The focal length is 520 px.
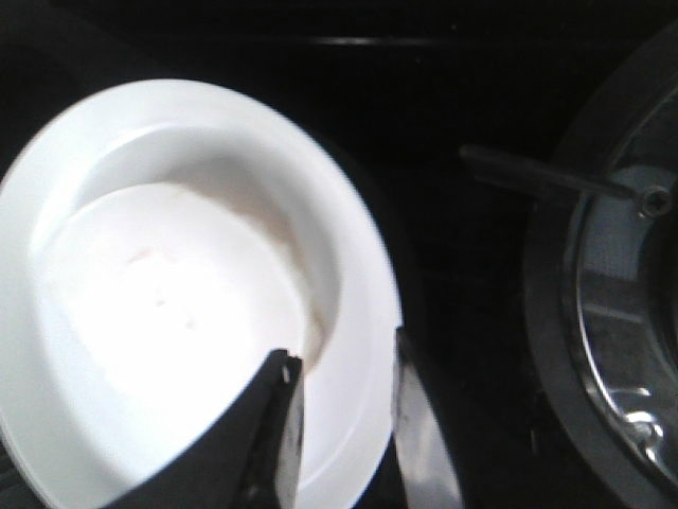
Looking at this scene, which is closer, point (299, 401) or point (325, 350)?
point (299, 401)

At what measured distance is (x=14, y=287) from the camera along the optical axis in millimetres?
222

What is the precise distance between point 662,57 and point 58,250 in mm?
230

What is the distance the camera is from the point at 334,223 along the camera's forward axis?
17.3 cm

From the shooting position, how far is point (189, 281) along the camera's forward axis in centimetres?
20.3

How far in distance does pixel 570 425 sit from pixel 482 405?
0.029 metres

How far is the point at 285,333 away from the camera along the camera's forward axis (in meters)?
0.192

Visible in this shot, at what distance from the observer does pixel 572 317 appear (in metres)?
0.155

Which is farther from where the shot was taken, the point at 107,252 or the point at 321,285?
the point at 107,252

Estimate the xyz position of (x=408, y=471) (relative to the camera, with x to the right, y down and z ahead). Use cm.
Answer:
(1.2, 4.3, 9.9)

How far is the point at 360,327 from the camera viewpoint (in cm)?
17.6

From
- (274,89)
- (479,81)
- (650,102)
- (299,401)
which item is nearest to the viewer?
(299,401)

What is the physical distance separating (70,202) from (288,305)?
0.104m

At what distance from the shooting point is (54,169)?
207 millimetres

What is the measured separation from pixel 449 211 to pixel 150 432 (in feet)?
0.490

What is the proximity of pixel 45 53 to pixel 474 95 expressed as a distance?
0.191m

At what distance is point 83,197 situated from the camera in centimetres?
21.6

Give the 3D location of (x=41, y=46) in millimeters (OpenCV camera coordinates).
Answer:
(-135, -89, 235)

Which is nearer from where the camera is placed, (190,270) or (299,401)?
(299,401)

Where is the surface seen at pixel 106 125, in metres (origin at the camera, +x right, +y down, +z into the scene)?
(-0.089, -0.044, 0.196)

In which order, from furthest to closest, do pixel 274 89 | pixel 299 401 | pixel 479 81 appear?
pixel 274 89, pixel 479 81, pixel 299 401

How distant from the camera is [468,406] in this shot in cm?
8.2

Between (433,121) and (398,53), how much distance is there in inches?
1.07
